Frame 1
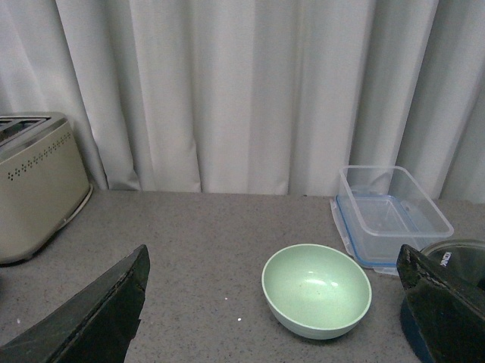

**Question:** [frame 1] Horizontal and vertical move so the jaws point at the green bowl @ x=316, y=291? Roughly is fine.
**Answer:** 4 in right and 11 in down

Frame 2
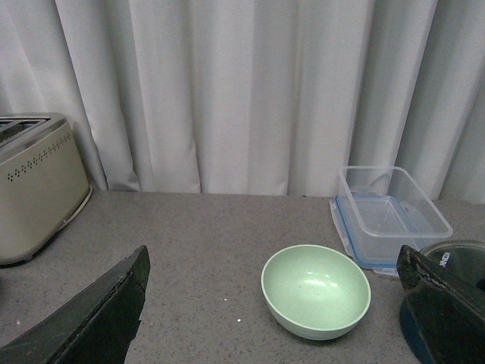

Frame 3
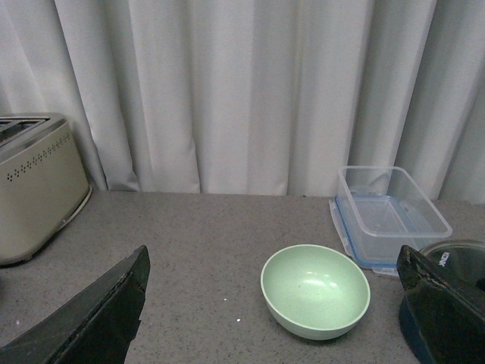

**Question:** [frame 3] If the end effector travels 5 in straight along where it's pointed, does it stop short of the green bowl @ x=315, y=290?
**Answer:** Yes

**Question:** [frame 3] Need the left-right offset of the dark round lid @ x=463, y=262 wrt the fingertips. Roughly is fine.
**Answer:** 11 in right

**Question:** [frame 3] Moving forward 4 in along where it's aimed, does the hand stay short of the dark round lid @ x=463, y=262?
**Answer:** Yes

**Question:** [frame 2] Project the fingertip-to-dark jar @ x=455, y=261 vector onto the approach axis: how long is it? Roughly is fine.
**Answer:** 8 in

